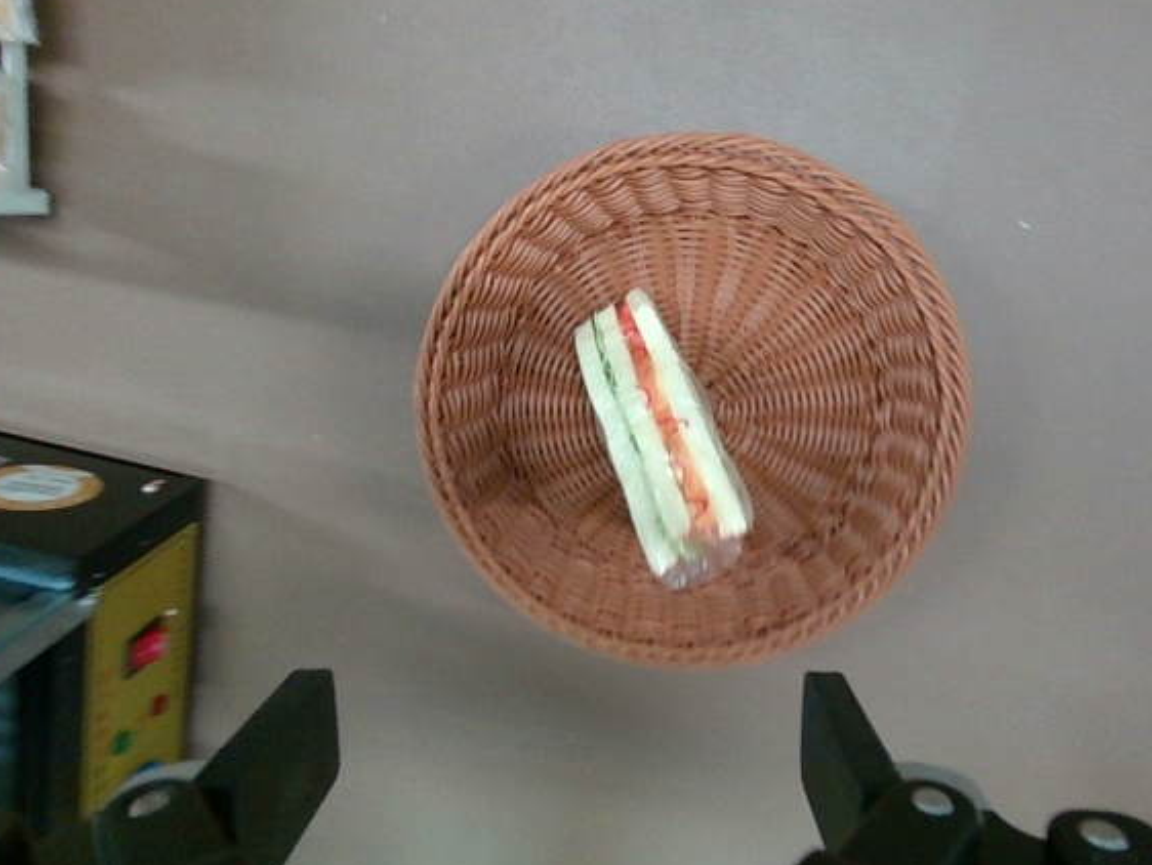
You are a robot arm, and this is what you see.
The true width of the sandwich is 52 mm.
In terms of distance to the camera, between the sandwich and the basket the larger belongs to the basket.
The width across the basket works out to 290 mm.
